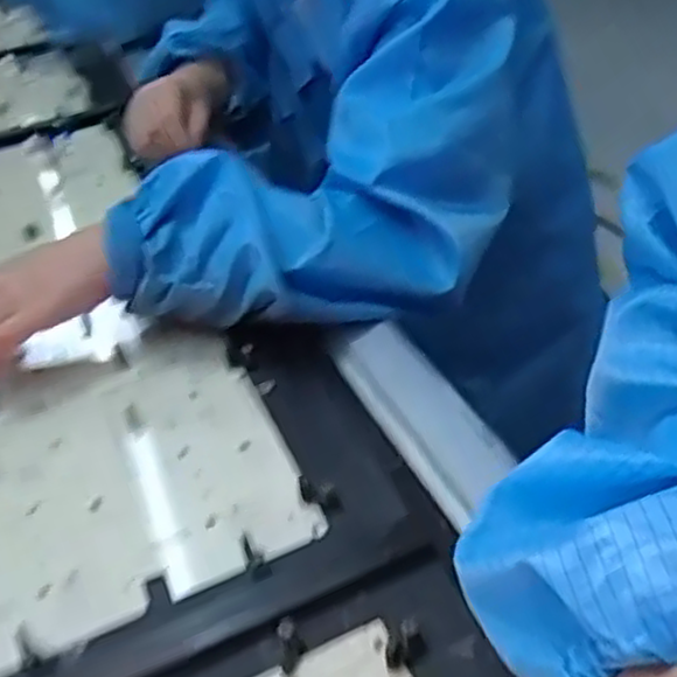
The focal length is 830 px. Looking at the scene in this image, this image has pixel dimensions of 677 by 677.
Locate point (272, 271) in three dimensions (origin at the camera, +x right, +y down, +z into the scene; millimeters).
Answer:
(-38, -39, 483)

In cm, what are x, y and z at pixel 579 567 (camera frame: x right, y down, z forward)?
(7.1, 6.7, 24.3)

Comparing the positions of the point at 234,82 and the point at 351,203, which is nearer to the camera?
the point at 351,203

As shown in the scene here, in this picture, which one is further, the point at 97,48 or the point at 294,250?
the point at 97,48

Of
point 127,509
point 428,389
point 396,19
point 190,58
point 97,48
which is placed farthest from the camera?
point 97,48

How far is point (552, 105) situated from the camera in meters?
0.709

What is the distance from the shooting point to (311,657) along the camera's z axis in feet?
1.167

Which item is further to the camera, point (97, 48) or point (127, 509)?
point (97, 48)

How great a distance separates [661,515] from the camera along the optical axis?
240 mm

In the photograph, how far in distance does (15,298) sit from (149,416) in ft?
0.345

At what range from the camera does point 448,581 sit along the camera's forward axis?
1.231 ft

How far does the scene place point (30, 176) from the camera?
77.3 centimetres

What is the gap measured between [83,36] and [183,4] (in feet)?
0.437

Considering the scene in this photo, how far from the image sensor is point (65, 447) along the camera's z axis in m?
0.475

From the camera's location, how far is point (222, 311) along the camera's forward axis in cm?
51.8

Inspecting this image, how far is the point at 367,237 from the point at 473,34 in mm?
160

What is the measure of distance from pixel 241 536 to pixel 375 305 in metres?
0.175

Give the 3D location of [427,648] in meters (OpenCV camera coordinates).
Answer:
(0.038, 0.130, 0.355)

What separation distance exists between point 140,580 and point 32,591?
5.1cm

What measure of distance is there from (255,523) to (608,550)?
21.6 cm

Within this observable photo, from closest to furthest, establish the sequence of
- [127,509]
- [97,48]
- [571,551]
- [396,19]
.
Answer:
[571,551] → [127,509] → [396,19] → [97,48]

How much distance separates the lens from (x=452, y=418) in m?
0.488

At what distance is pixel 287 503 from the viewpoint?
42.5 centimetres
